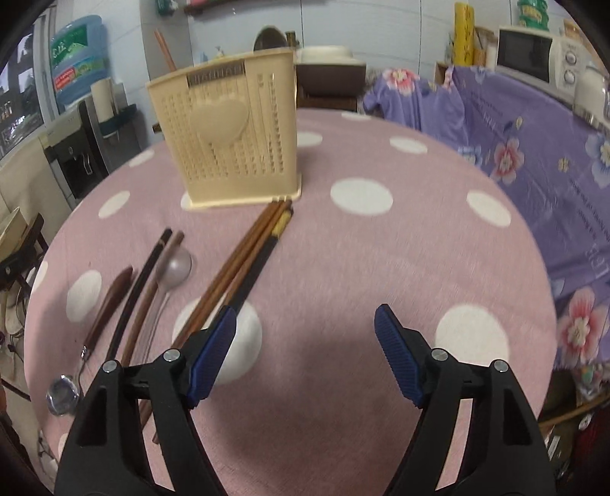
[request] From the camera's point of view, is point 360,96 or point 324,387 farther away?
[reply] point 360,96
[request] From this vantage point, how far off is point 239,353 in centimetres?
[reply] 13.7 cm
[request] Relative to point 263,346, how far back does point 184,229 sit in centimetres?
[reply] 8.5 cm
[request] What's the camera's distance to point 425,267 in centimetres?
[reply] 17.7 cm
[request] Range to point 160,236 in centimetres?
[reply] 21.3 cm
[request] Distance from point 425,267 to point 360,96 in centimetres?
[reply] 70.9 cm
